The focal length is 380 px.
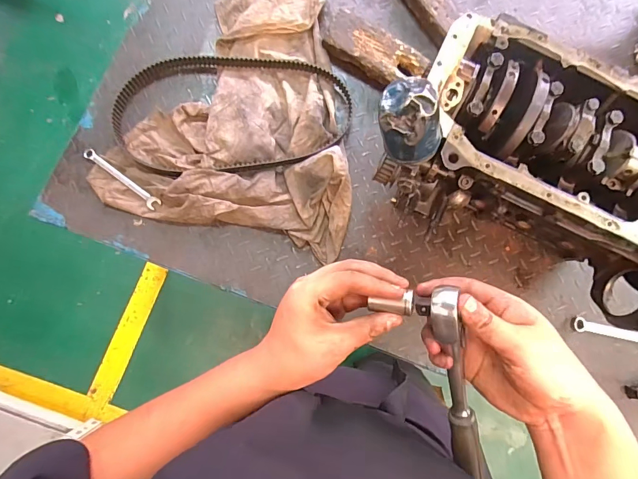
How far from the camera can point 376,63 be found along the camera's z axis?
30.49 inches

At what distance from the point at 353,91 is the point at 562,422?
2.325 feet

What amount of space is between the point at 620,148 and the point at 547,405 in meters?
0.426

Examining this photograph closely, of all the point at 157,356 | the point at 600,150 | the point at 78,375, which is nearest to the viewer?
the point at 600,150

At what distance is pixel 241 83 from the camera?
2.508ft

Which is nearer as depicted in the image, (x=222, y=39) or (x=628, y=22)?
(x=222, y=39)

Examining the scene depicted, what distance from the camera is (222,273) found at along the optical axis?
734 millimetres

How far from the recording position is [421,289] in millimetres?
342

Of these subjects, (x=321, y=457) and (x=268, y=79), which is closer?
(x=321, y=457)

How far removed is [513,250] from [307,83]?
552mm

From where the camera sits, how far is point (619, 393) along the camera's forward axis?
74.6 cm

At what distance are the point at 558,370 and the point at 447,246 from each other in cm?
48.9

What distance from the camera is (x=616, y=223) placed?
51.9 cm

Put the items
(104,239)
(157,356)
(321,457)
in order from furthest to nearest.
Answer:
(157,356) > (104,239) > (321,457)

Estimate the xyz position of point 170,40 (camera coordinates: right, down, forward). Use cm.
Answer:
(-31.5, -42.1, 79.7)

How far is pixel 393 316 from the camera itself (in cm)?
32.9

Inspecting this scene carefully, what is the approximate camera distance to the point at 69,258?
5.245 feet

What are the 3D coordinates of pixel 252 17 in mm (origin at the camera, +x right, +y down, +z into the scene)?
(-138, -463, 786)

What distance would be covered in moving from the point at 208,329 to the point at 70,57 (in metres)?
1.240

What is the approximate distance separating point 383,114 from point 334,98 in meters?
0.371

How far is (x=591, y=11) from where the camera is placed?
859 mm

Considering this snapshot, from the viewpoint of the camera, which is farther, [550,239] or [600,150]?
[550,239]

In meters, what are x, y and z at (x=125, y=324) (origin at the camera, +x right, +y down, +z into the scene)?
(-0.718, 0.313, 1.395)
